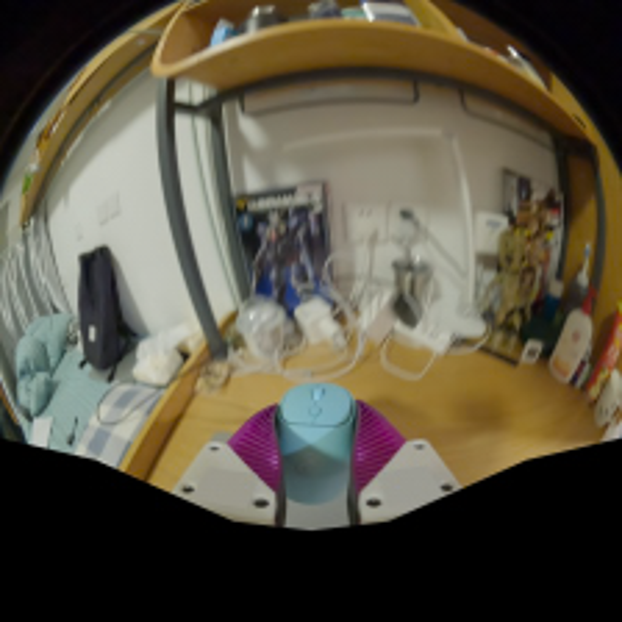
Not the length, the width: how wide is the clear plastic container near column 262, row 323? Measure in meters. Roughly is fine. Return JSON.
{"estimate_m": 0.09}
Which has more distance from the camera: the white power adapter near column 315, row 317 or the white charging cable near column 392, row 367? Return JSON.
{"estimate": "white power adapter"}
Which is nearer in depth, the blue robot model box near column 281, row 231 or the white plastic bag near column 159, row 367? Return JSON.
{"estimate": "blue robot model box"}
